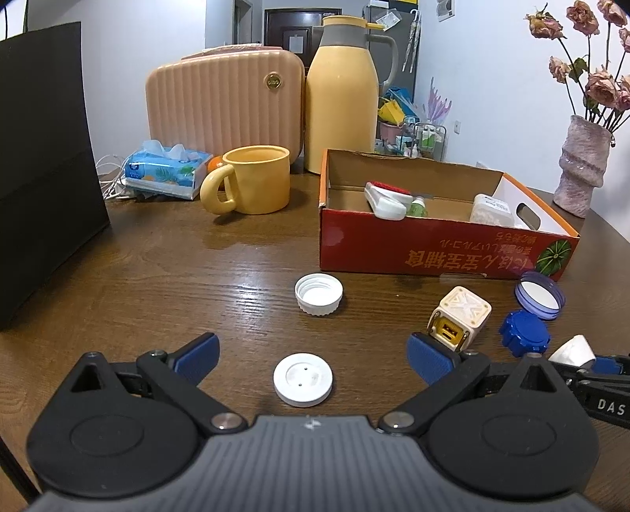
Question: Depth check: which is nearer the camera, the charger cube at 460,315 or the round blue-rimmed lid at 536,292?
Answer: the charger cube

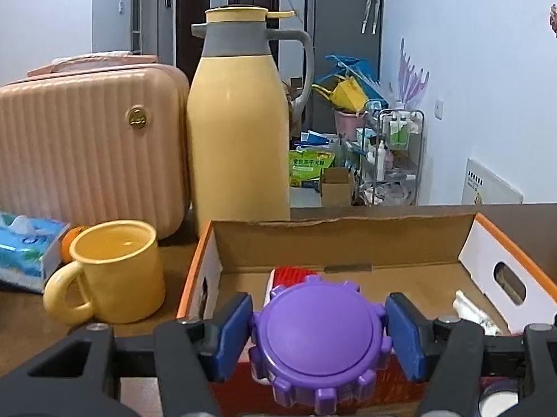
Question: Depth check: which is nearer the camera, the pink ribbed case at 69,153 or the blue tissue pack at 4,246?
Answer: the blue tissue pack

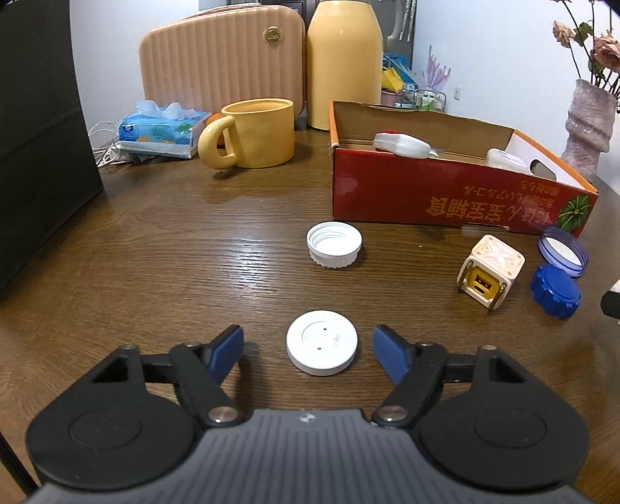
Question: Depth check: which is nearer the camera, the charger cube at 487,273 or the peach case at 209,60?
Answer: the charger cube

